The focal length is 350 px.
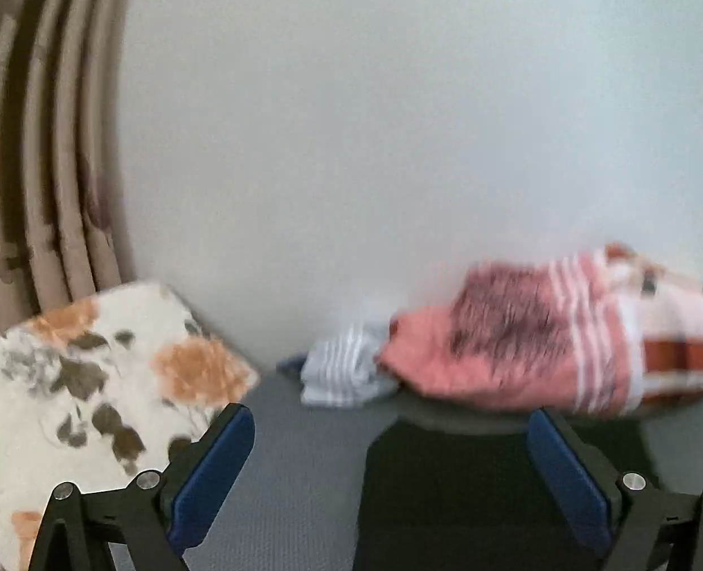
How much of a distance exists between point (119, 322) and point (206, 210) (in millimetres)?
276

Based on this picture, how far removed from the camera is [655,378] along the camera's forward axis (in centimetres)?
30.1

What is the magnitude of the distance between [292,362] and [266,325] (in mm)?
114

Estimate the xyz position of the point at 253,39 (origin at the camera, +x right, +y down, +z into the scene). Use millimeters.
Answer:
(-200, -470, 519)

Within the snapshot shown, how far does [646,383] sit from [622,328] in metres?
0.082

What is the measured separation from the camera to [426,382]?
435 millimetres

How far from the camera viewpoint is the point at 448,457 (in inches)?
12.24

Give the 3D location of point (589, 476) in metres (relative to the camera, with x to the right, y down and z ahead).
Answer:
(0.058, 0.047, 0.060)

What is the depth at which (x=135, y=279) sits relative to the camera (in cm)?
75.6

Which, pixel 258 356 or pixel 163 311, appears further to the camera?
pixel 258 356

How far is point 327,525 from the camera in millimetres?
282

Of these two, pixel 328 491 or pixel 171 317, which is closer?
pixel 328 491

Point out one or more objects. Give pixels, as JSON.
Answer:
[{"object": "floral cushion", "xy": [79, 378]}]

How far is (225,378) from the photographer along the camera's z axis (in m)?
0.554

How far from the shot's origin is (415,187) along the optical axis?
1.721 ft

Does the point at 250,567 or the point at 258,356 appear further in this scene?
the point at 258,356

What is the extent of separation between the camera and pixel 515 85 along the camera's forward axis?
432 millimetres

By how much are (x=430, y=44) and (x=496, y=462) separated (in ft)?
1.934
